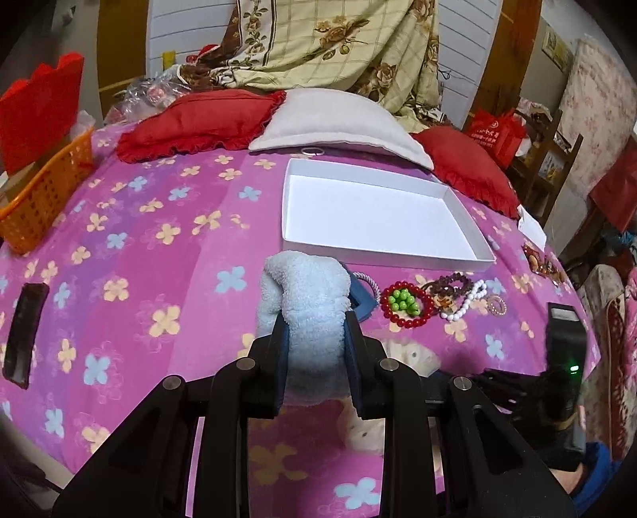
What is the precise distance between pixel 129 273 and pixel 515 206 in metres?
0.851

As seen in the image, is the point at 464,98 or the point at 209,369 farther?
the point at 464,98

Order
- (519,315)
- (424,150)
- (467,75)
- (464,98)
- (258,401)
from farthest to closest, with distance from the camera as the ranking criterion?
(464,98) > (467,75) > (424,150) > (519,315) > (258,401)

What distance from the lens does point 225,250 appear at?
0.948ft

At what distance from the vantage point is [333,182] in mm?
428

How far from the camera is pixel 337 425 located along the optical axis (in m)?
0.182

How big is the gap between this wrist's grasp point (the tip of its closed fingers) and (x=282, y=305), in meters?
0.028

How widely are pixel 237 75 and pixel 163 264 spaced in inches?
31.20

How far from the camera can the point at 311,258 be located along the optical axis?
0.125 m

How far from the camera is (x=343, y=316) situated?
111mm

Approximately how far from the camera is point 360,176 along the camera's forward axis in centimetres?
43.3

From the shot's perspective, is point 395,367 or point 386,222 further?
point 386,222

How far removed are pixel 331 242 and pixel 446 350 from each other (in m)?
0.201

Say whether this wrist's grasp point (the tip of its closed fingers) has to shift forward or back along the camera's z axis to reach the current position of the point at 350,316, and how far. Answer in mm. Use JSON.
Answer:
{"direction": "back", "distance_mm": 20}

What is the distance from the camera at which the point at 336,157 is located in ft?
1.652

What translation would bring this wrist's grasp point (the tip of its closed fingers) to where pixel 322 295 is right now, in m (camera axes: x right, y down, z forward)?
(0.004, -0.019, -0.020)

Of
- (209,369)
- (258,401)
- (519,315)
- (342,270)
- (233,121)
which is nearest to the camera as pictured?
(258,401)

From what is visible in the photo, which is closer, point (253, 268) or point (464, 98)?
point (253, 268)

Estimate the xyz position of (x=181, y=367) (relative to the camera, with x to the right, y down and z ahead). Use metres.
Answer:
(-0.126, 0.100, 0.191)

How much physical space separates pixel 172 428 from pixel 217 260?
0.250 metres

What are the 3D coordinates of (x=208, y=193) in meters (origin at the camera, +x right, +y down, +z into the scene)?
(-0.172, -0.109, 0.360)

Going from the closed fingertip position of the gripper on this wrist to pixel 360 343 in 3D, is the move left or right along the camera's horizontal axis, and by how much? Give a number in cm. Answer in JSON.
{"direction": "right", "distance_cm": 1.8}

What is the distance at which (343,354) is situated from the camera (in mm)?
105

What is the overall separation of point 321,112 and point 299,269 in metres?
0.480

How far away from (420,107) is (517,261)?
911 mm

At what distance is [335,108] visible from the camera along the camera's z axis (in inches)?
18.76

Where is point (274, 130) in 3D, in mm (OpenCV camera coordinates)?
(-85, -270, 453)
